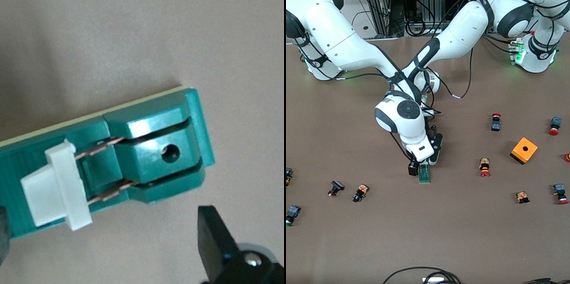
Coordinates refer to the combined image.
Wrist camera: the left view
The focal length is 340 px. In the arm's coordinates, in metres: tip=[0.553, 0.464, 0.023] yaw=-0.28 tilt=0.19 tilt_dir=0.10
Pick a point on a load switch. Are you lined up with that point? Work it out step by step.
Load switch: at (106, 157)
Spot straight below the gripper: (95, 198)
Offset right in the image: about 0.002 m
Offset up in the image: about 0.031 m
Image right, in the arm's axes = (cos(yaw), sin(yaw)) = (cos(-0.28), sin(-0.28)) = (0.961, -0.276)
Image up, in the arm's axes = (-sin(yaw), cos(yaw)) = (0.276, 0.961)
Move = offset right * image right + offset up * image up = 0.002 * (0.961, -0.276) + 0.031 * (0.276, 0.961) = (0.010, 0.029) m
New position = tip + move = (0.553, 0.464) + (0.010, 0.029) = (0.563, 0.493) m
Distance to move = sqrt(0.010^2 + 0.029^2) = 0.031 m
Lined up (within 0.02 m)? 0.031 >= 0.02, so no
